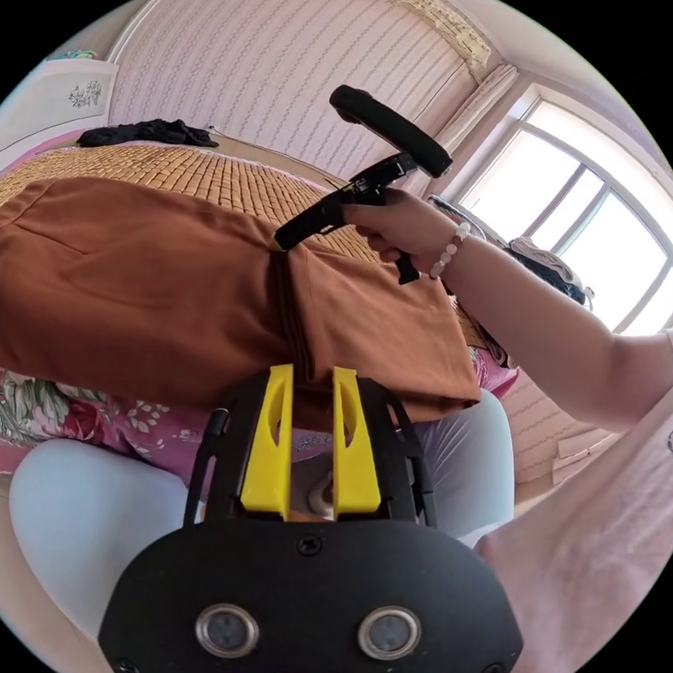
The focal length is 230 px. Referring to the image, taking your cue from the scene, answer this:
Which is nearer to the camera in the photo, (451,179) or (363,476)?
(363,476)

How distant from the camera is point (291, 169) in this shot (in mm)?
1059

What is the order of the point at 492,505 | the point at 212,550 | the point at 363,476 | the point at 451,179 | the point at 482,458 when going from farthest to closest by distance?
the point at 451,179
the point at 482,458
the point at 492,505
the point at 363,476
the point at 212,550

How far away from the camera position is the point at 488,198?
169.3 cm

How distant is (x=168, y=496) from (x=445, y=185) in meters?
2.612

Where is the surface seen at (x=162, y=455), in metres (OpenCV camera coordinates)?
(-0.156, 0.103, 0.150)

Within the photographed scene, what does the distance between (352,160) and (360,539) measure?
2.484 meters

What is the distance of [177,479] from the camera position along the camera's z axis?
16.7 centimetres

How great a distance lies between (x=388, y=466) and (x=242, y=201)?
0.548 meters

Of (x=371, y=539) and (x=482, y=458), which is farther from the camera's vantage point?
(x=482, y=458)

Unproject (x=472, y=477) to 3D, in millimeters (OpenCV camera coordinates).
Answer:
(245, 236, 313)

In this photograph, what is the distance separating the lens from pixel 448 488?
0.323 m

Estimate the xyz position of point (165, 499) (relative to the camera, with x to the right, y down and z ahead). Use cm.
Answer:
(-15.5, 14.4, 13.6)

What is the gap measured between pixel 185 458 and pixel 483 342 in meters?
0.785

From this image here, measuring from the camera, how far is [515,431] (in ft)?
4.414

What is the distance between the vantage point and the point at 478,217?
1792mm

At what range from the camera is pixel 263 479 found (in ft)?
0.196

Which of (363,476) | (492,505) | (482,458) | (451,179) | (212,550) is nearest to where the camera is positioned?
(212,550)

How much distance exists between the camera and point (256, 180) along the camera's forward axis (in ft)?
1.965

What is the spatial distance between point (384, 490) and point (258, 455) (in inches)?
1.69

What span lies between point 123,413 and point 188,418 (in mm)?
55

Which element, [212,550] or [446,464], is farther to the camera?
[446,464]

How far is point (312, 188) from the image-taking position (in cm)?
87.3
